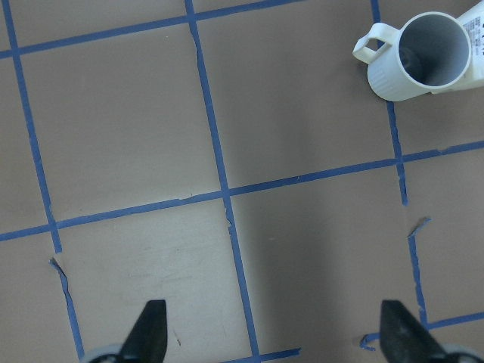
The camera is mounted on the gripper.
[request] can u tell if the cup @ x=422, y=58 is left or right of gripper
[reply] right
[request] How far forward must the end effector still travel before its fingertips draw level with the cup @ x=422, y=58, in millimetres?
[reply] about 315 mm
